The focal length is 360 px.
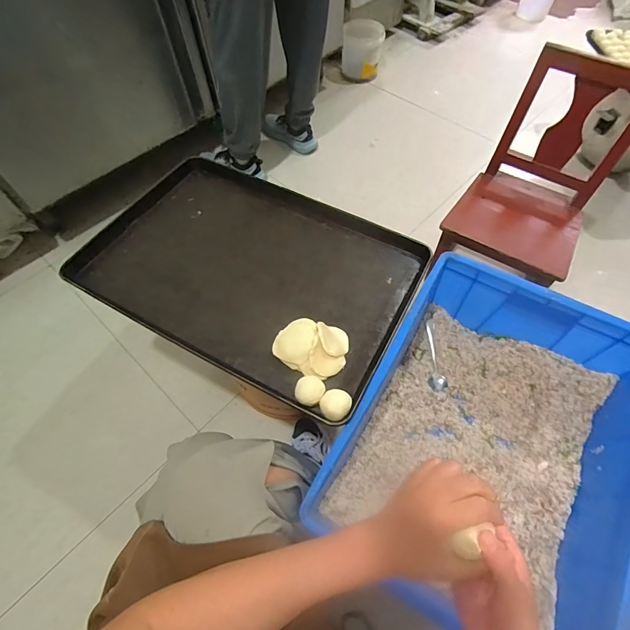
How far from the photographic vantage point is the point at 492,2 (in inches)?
71.99

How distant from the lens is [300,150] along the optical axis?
1.375 meters

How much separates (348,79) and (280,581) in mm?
1676

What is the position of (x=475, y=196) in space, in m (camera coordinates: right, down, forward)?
(0.444, -0.325, 0.982)

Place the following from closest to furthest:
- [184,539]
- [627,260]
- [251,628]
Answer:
[251,628] → [184,539] → [627,260]

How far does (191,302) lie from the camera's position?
688mm

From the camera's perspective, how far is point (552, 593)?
52.7 cm

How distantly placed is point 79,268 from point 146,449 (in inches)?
20.09

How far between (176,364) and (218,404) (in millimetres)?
189

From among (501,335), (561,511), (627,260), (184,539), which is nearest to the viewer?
(184,539)

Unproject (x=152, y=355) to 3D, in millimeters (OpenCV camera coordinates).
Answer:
(-476, 120, 1076)

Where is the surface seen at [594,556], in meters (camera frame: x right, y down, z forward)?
(0.393, 0.339, 0.490)

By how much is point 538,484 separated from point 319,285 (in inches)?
20.68

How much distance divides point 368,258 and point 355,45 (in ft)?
3.993

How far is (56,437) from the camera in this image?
3.175 ft

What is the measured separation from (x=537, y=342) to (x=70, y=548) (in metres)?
1.098

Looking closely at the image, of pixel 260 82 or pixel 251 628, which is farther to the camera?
pixel 260 82

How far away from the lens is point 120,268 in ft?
2.358

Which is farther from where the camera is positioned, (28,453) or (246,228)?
(28,453)

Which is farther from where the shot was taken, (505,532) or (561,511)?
(561,511)

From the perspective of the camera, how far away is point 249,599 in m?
0.323

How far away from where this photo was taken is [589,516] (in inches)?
21.22

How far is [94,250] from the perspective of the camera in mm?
725
